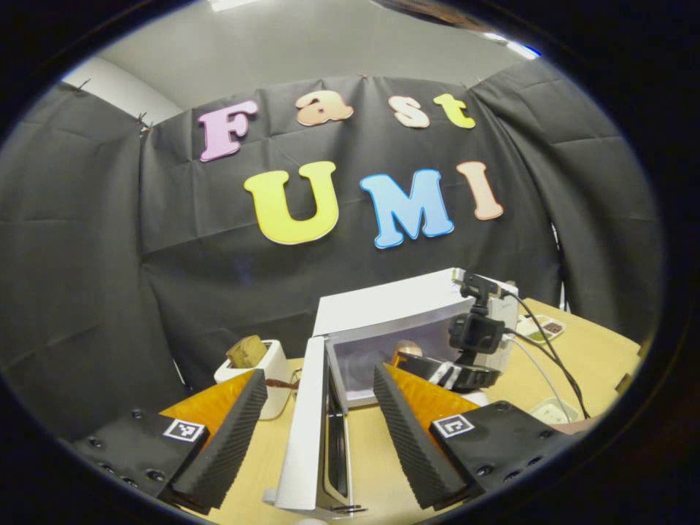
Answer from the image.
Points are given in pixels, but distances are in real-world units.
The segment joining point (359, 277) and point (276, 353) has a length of 42.0 cm.
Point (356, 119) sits 86.3 cm from the camera.
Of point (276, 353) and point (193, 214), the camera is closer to point (276, 353).
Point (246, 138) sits 79.5 cm from the camera.
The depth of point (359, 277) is 84.0 cm.
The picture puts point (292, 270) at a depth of 79.1 cm.
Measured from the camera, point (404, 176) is 88.1 cm away.
